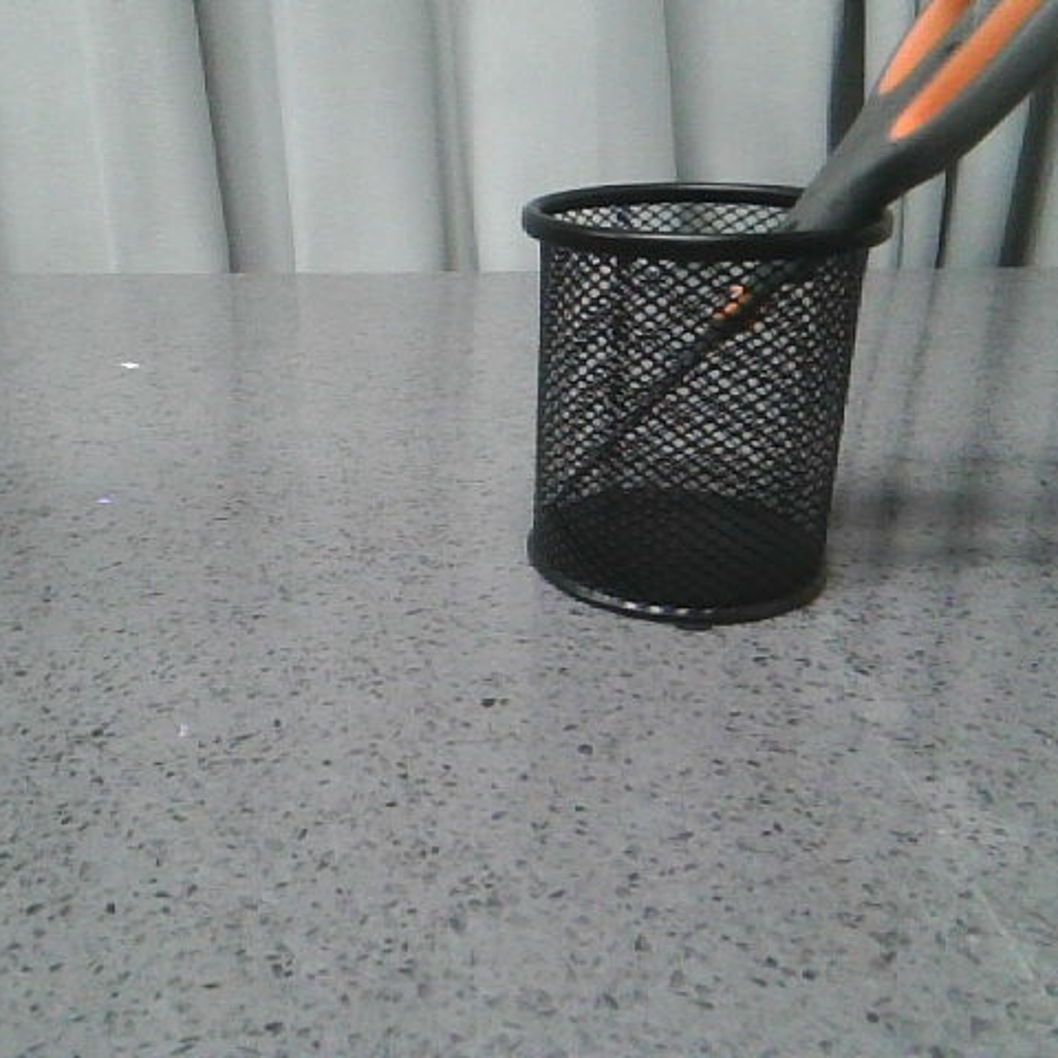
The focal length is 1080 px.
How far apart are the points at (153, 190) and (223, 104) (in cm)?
8.1
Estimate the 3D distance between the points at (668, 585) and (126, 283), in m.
0.506
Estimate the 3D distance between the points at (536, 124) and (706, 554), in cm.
45.1
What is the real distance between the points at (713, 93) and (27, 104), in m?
0.429
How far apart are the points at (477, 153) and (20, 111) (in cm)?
28.7
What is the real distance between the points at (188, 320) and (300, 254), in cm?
8.2
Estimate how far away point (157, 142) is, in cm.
64.0
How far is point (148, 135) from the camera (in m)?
0.638
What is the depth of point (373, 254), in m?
0.671
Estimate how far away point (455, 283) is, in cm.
73.3
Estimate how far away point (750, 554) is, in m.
0.264
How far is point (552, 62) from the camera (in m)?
0.626
